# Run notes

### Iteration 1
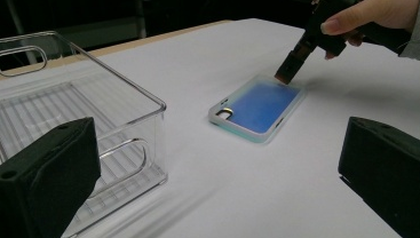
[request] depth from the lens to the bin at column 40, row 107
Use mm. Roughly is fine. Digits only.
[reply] 302

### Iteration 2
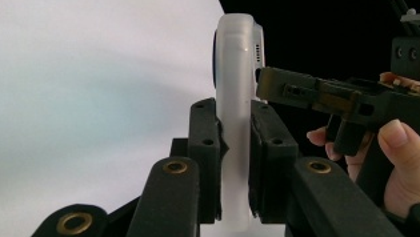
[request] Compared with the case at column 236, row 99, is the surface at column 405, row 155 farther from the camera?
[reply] Yes.
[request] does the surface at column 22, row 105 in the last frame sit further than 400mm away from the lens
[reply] No.
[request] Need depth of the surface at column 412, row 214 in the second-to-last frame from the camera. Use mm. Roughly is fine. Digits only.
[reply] 66
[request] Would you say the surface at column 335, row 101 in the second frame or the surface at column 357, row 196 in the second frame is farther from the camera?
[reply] surface at column 335, row 101 in the second frame
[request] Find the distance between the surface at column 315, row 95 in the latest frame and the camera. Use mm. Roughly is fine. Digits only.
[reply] 214
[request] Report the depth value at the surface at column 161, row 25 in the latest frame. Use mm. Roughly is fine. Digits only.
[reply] 362
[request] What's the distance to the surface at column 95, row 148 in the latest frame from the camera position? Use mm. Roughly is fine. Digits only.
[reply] 209
